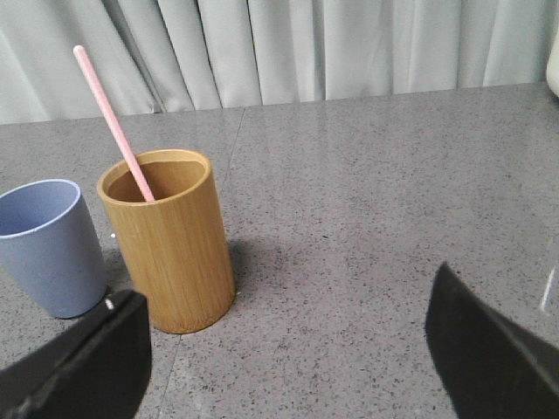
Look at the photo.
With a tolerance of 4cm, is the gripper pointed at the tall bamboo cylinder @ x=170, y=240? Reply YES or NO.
NO
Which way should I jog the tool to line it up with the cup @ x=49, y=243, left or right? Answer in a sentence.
To bring the tool in line with the cup @ x=49, y=243, nudge it left.
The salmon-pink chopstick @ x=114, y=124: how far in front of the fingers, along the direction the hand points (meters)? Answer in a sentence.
Depth-wise, along the approach, the salmon-pink chopstick @ x=114, y=124 lies in front of the fingers by 0.228m.
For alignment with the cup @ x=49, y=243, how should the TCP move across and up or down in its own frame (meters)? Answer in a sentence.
In the end effector's frame, pointing the fingers straight at the cup @ x=49, y=243 calls for a shift of 0.176m left and 0.075m down.
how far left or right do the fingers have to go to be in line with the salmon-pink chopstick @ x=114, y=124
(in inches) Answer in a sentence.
Taken left-right from the claw, the salmon-pink chopstick @ x=114, y=124 is located 5.0in left.
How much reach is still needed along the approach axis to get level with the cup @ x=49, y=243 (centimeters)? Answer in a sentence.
Projected onto the approach axis, the distance from the fingertips to the cup @ x=49, y=243 comes to 19.5cm.
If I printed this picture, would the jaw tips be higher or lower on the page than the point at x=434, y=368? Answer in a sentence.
In the picture, the jaw tips appear higher than the point at x=434, y=368.
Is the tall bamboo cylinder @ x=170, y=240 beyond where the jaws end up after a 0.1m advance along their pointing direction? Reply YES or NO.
YES
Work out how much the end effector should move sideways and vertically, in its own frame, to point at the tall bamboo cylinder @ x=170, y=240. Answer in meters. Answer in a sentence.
The alignment correction needed for the tall bamboo cylinder @ x=170, y=240 in the gripper's frame is 0.078m left and 0.062m down.
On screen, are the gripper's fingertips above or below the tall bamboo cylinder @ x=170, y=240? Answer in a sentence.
In the image, the gripper's fingertips are below the tall bamboo cylinder @ x=170, y=240.
